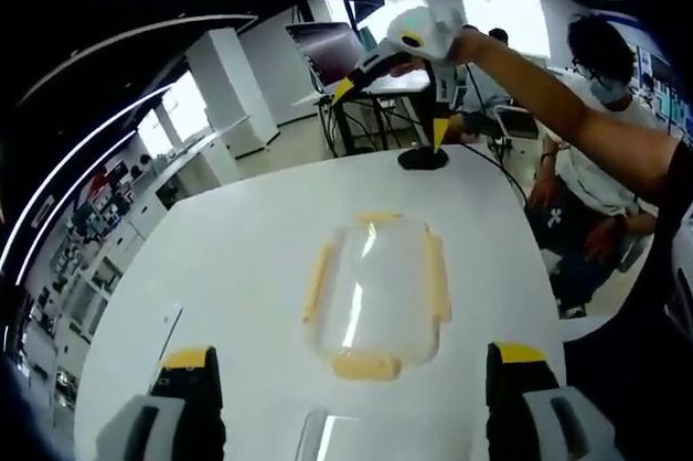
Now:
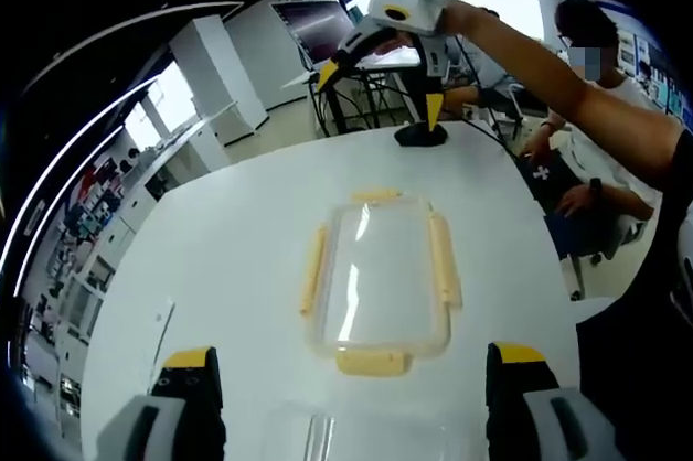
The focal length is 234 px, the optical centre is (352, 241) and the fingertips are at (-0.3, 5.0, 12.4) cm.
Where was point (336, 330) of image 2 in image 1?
[335, 337]
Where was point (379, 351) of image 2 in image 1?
[371, 358]
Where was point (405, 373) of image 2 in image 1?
[395, 378]
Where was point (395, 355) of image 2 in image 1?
[386, 362]
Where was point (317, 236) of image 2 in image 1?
[321, 252]
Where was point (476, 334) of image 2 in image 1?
[465, 345]
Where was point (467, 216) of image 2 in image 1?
[462, 237]
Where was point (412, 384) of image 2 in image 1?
[401, 389]
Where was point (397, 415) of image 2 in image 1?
[386, 417]
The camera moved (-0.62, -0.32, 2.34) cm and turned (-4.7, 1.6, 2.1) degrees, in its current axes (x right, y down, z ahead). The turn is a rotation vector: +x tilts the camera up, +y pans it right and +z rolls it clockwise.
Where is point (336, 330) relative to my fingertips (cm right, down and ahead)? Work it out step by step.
Match in image 1: (335, 337)
Lens distortion: too large to triangulate
Depth ≈ 22.2 cm
Right of the camera ≈ -1.7 cm
Down from the camera ≈ 8.9 cm
From the fingertips = (right, down, depth) - fingertips = (-1.7, 8.9, 22.2) - (-0.3, 5.0, 12.4) = (-1.4, 3.9, 9.8) cm
If I closed now, would that point be between the fingertips? no
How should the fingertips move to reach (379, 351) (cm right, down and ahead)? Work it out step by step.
Match in image 1: (371, 358)
Lens distortion: too large to triangulate
Depth ≈ 19.2 cm
Right of the camera ≈ 2.4 cm
Down from the camera ≈ 9.9 cm
From the fingertips = (right, down, depth) - fingertips = (2.4, 9.9, 19.2) - (-0.3, 5.0, 12.4) = (2.7, 4.9, 6.8) cm
If I closed now, would that point be between the fingertips? no
